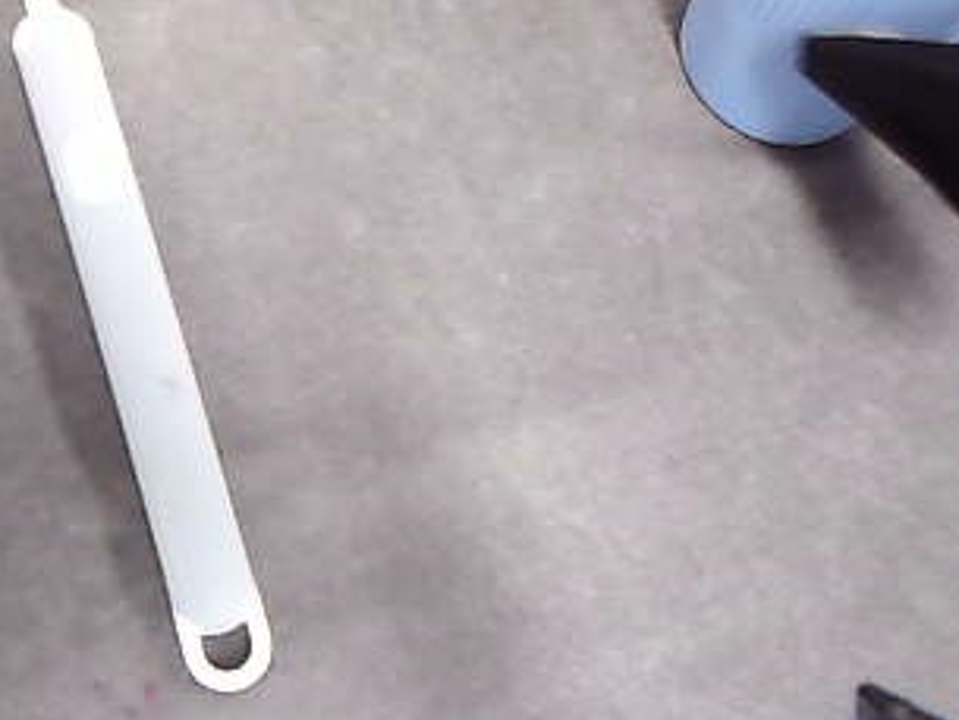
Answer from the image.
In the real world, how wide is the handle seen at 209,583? The width of the handle seen at 209,583 is 2 centimetres.
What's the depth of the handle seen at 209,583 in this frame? In camera coordinates, the handle seen at 209,583 has a depth of 31 centimetres.
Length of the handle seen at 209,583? At its longest, the handle seen at 209,583 measures roughly 17 centimetres.
